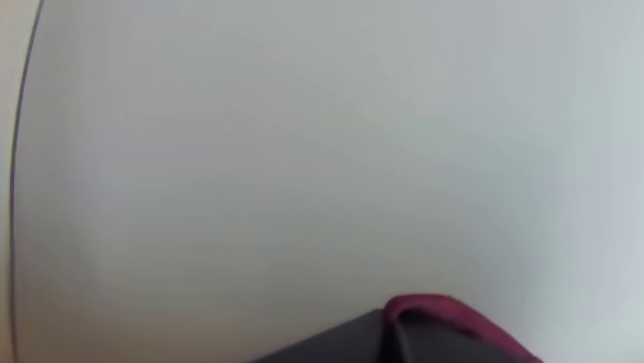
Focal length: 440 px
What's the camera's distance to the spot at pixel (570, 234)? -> About 24.8 in.
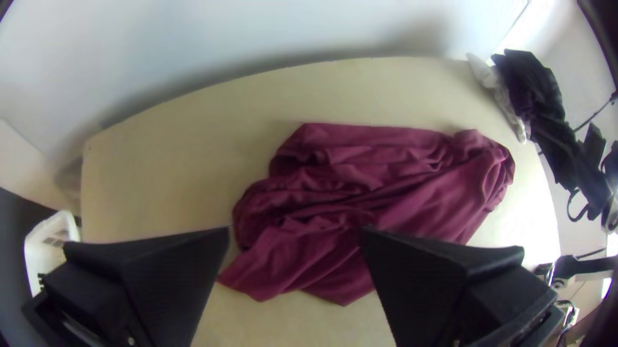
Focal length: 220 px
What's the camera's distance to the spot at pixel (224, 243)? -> About 4.0 in.
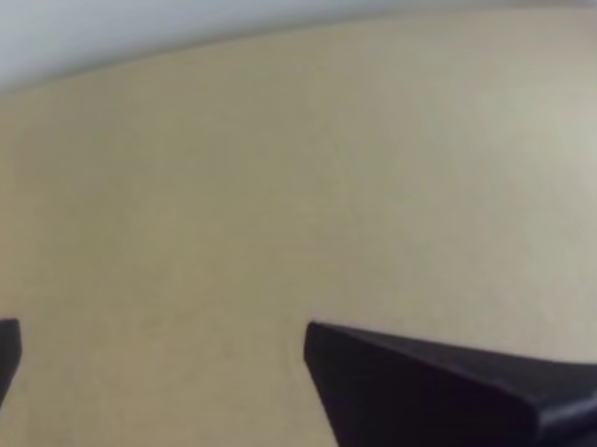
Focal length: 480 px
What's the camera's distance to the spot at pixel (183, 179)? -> About 15.4 in.
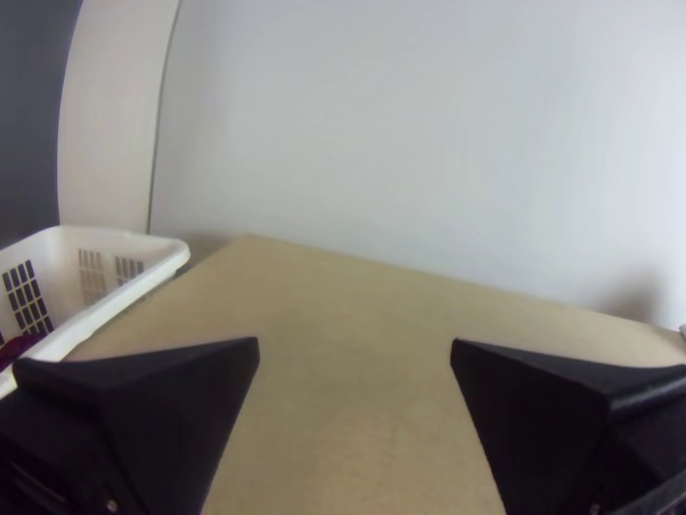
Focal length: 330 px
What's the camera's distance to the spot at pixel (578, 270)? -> About 24.4 in.
